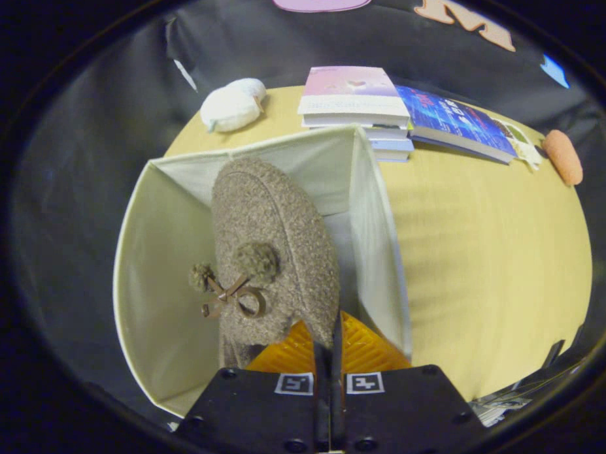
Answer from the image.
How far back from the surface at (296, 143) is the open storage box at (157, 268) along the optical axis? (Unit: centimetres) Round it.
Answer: Just about 2 centimetres.
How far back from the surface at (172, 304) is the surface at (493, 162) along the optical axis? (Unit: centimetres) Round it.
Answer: Just about 11 centimetres.
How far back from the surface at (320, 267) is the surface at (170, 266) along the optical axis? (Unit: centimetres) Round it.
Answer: Just about 7 centimetres.
